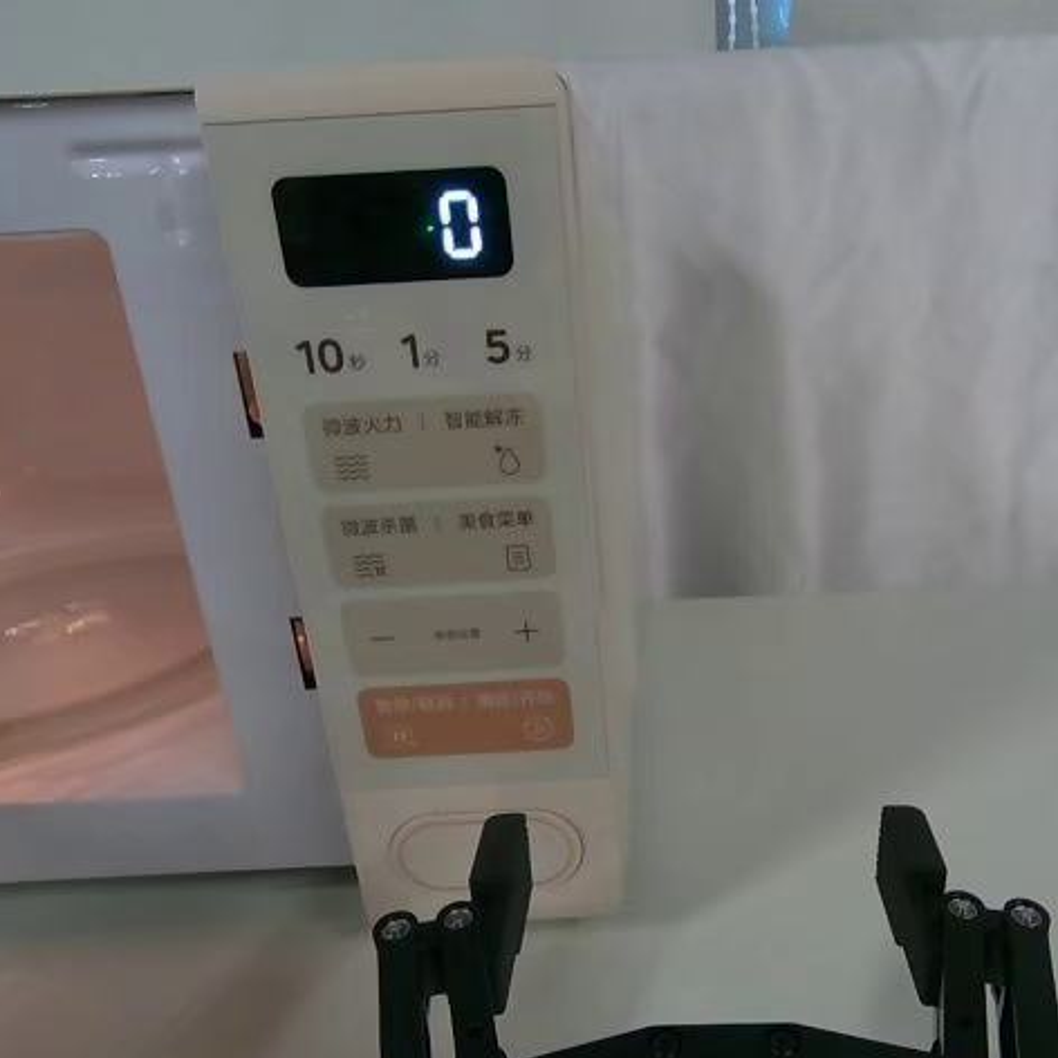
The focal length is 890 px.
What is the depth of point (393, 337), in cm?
20.9
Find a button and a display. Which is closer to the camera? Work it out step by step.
Button: at (440, 852), depth ≈ 26.4 cm
Display: at (393, 227), depth ≈ 20.0 cm
Compare the depths: 20.0 < 26.4
Closer to the camera: display
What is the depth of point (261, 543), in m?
0.228
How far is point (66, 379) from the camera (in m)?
0.503
